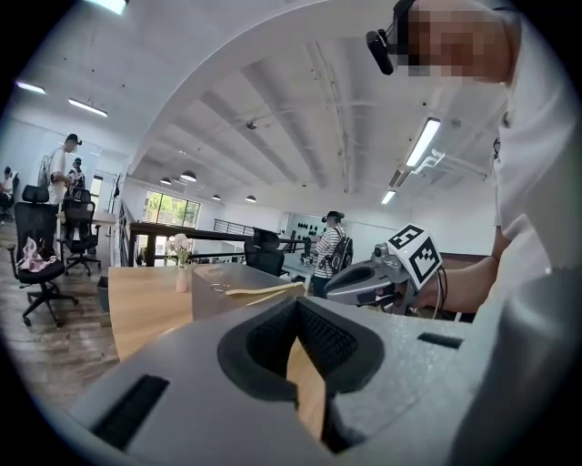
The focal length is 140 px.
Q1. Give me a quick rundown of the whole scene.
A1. A fisheye view looks out past dark gripper jaws, with a person in a white top close by on the right and a device carrying a black-and-white marker cube near their hand. There's a wooden table with a small vase of flowers on it, and black office chairs around the room. Several other people are standing or sitting further back, under white ceiling beams and strip lights.

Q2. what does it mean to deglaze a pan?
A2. Adding liquid to loosen the browned bits

Q3. Of the spot at (251,117) and the container located at (214,294), which lies nearer to the camera?
A3. the container located at (214,294)

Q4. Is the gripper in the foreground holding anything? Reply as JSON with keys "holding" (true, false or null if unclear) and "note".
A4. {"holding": false, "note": "the dark jaws look open, with only a wood-coloured surface visible between them"}

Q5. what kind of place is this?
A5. It looks like a bright open office or workshop space with white beams overhead.

Q6. I want to know how far the spot at (195,179) is from the camera. Spell it out.
A6. three hundred fifty-two centimetres

